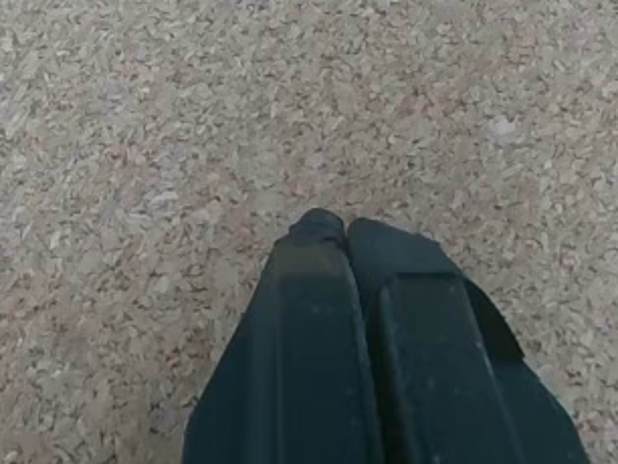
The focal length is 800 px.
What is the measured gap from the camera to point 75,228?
110 millimetres

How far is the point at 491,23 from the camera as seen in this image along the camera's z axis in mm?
124

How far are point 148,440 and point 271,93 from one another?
53 mm

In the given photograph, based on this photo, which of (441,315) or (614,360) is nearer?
(441,315)

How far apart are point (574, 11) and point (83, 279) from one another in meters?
0.085

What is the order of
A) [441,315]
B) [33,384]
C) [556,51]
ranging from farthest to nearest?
[556,51]
[33,384]
[441,315]

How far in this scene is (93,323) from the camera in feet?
0.340

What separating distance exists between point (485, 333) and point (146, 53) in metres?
0.073

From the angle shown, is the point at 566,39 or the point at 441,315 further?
the point at 566,39

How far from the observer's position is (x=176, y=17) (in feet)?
0.413

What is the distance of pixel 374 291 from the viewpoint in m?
0.081

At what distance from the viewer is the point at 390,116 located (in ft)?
0.383

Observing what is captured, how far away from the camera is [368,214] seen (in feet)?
0.360

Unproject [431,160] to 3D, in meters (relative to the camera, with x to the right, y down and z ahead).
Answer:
(0.017, -0.010, 0.113)

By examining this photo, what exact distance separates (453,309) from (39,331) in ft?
0.182

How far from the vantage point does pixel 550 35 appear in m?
0.123

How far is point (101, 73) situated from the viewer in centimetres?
12.1

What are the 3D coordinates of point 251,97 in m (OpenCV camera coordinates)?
(-0.009, -0.020, 0.119)

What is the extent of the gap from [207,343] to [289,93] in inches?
1.59

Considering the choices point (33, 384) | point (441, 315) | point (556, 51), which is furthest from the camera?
point (556, 51)

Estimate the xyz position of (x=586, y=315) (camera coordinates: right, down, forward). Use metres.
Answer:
(0.035, 0.011, 0.103)

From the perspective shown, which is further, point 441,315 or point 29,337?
point 29,337

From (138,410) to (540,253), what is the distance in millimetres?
56
